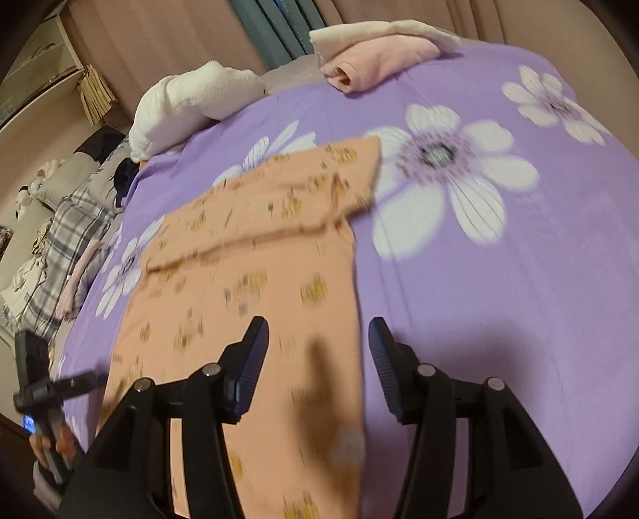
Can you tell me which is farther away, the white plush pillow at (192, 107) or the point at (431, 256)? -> The white plush pillow at (192, 107).
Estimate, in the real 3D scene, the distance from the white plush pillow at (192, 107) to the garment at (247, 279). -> 48.5 centimeters.
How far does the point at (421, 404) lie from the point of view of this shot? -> 6.3 centimeters.
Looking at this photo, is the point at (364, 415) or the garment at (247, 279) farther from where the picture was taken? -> The garment at (247, 279).
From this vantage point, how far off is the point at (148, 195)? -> 54.6 centimeters.
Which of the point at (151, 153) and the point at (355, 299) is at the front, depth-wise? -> The point at (355, 299).
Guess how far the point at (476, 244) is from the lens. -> 15.8 centimeters.
